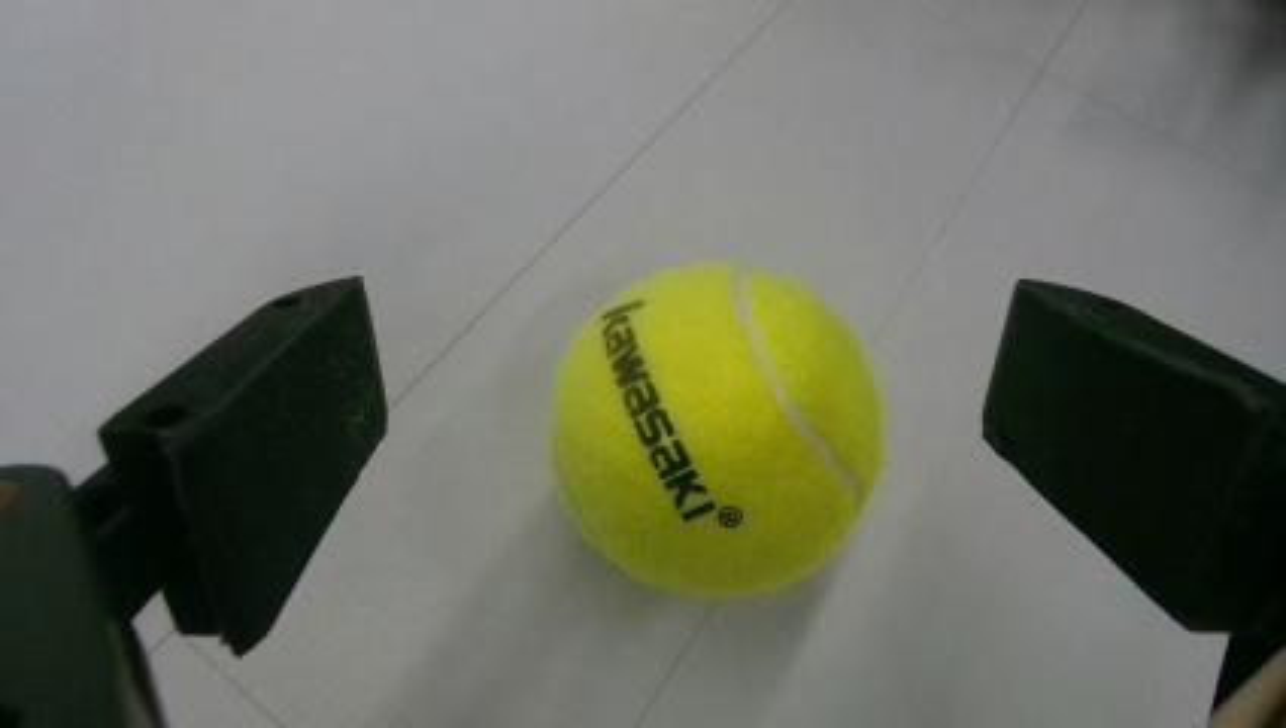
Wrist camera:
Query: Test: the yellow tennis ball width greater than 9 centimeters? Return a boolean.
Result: False
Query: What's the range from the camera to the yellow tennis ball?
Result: Approximately 10.5 centimeters
